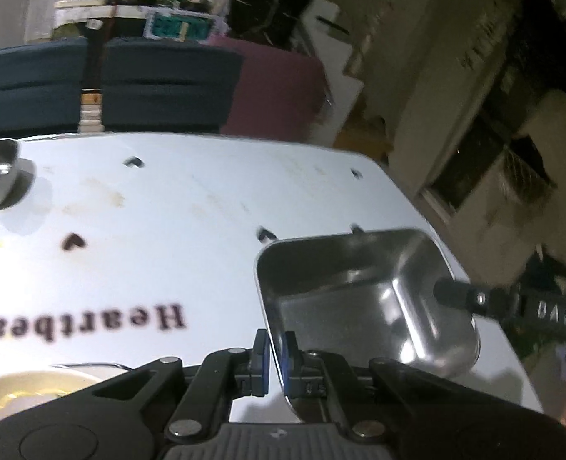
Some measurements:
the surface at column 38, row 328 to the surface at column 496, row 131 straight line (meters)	2.55
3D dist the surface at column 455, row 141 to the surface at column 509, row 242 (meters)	0.90
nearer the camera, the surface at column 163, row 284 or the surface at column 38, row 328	surface at column 38, row 328
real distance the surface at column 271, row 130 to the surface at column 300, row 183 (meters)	1.52
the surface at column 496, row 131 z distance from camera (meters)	1.82
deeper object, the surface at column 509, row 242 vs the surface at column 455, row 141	surface at column 455, row 141
